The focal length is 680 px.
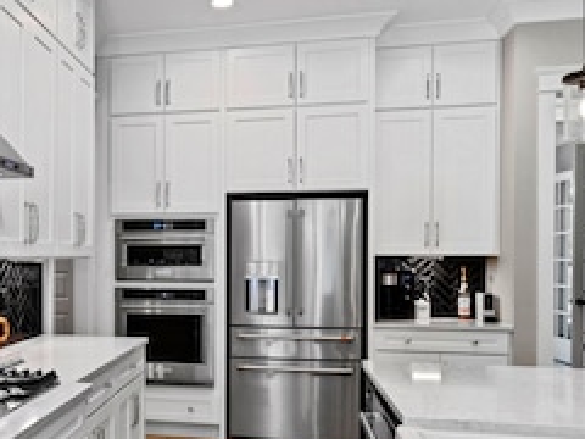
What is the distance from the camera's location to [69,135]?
3.33 m

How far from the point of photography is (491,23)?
5.08 meters

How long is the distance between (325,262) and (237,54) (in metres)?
1.54

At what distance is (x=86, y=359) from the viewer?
2.80 metres

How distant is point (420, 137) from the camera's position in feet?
16.7

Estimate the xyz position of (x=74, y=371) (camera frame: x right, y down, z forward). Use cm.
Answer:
(-83, 59, 248)

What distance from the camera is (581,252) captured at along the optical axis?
16.3ft

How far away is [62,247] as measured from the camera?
10.5ft

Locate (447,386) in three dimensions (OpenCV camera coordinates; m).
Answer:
(0.48, 0.56, 2.47)

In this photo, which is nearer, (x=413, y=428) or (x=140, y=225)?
(x=413, y=428)

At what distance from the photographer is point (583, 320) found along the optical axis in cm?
494

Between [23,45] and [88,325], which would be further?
[88,325]

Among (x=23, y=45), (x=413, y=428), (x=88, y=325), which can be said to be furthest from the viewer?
(x=88, y=325)

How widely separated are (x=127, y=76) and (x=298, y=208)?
1533 millimetres

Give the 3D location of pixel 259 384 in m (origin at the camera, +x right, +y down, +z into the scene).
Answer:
(-0.25, 1.12, 4.67)

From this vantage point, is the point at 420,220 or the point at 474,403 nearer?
the point at 474,403

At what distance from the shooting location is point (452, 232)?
5.07 metres

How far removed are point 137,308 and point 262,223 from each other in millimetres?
1039

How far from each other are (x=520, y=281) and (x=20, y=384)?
11.7ft

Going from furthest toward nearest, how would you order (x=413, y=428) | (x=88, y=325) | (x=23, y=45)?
(x=88, y=325) > (x=23, y=45) > (x=413, y=428)

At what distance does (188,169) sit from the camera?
4772 mm

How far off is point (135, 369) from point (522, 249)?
269cm

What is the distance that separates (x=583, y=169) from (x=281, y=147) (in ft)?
6.20
